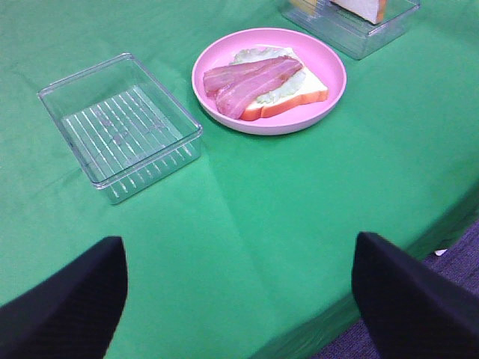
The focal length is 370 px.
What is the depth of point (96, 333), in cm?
9.7
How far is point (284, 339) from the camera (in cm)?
33.8
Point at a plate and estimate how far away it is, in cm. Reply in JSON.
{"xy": [318, 56], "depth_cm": 54.7}
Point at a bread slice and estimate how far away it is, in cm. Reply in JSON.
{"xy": [375, 13], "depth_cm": 60.9}
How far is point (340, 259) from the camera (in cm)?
37.5
